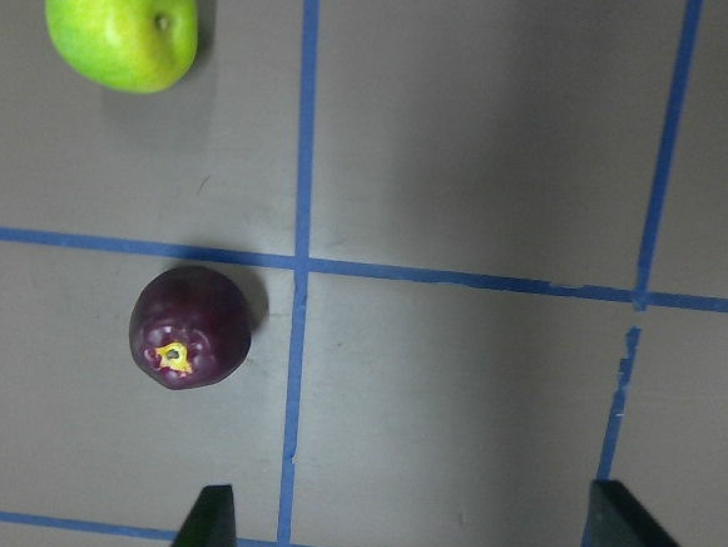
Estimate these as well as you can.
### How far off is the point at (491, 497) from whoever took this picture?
approximately 45.0 centimetres

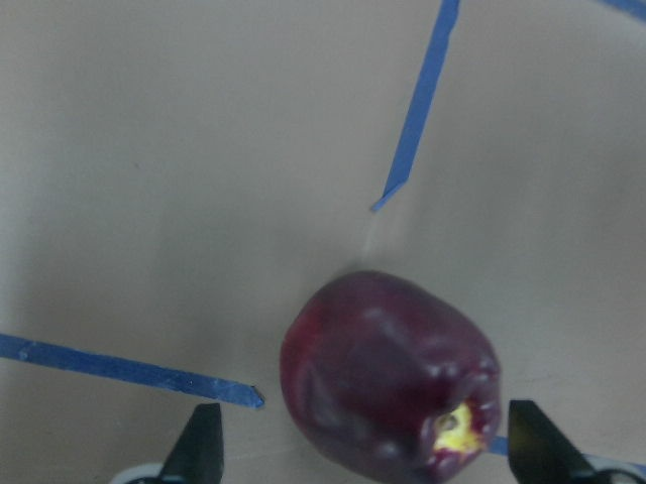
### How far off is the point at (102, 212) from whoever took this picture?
approximately 20.1 centimetres

